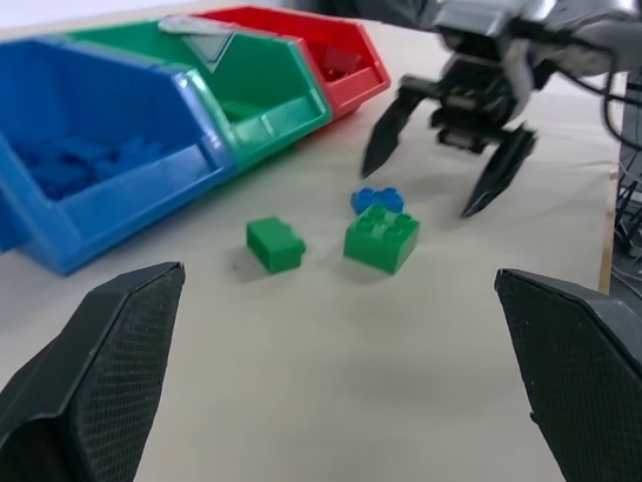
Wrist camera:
So how far away from us is the point at (358, 178) in this picture?

34.7 centimetres

Which is nearer to us in this shot, the point at (222, 34) or the point at (372, 270)?

the point at (372, 270)

Let me know the depth of the point at (165, 108).

27.8 centimetres

